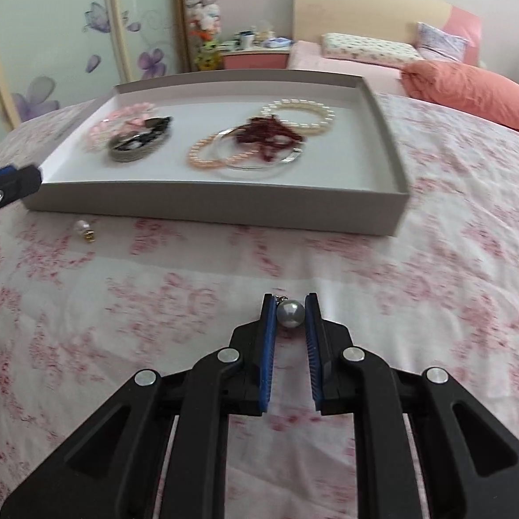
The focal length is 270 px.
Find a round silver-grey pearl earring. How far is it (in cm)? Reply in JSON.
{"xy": [290, 311], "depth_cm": 11.9}
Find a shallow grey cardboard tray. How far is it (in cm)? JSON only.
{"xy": [238, 204], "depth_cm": 14.5}
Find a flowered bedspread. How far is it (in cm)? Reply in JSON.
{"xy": [503, 281], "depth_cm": 13.7}
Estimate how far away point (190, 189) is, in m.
0.139
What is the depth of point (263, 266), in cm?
14.5
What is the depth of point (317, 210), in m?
0.144
